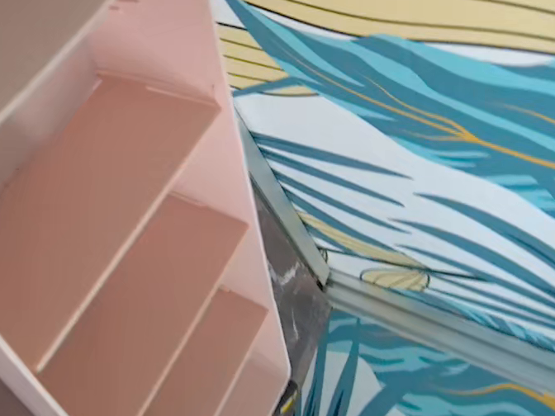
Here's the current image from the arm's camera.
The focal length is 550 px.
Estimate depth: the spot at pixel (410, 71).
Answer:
I'd say 12.4 in.
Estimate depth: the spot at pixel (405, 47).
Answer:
I'd say 11.7 in.
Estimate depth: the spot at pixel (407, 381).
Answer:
I'd say 29.4 in.
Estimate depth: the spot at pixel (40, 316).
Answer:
I'd say 6.5 in.
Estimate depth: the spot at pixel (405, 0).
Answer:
I'd say 10.4 in.
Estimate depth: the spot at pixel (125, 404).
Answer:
I'd say 8.8 in.
